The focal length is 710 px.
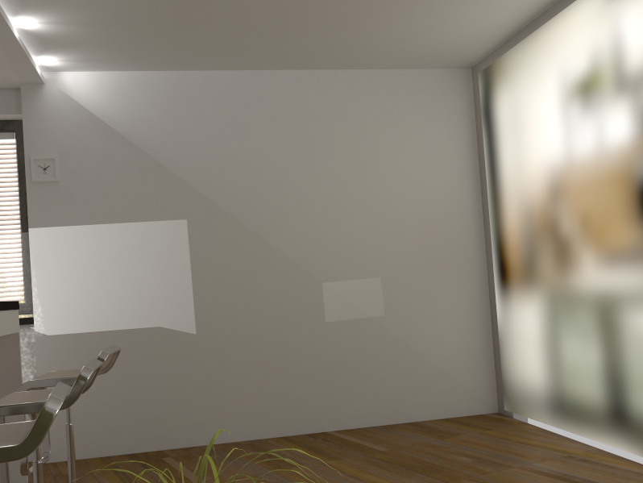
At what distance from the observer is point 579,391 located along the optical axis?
14.5 feet

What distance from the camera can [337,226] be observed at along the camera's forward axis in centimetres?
547

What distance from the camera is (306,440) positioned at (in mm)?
5069

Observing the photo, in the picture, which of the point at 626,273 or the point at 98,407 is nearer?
the point at 626,273

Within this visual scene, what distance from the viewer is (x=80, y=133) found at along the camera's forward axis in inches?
202

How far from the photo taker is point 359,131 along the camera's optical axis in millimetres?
5560

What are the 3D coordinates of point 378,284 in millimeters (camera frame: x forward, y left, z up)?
(5496, -438, -330)

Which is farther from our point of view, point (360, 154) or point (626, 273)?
point (360, 154)

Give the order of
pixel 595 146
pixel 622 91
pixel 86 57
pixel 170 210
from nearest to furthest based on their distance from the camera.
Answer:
pixel 622 91
pixel 595 146
pixel 86 57
pixel 170 210

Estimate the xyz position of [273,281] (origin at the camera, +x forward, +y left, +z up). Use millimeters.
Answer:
(5339, 359, -296)

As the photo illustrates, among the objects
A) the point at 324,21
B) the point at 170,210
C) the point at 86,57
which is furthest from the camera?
the point at 170,210

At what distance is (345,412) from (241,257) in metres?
1.41

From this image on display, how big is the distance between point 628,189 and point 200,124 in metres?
3.00

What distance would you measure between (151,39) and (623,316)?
3328 millimetres

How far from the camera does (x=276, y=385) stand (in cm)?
528

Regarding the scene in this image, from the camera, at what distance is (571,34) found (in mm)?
4317

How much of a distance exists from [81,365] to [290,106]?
2.43m

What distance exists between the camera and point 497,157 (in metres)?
5.36

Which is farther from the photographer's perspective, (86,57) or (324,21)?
(86,57)

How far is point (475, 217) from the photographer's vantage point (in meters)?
5.70

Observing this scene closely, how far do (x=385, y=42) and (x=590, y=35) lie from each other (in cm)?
142

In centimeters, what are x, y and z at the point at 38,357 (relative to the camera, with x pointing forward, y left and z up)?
(497, 198, -81)

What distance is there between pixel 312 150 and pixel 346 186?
14.9 inches
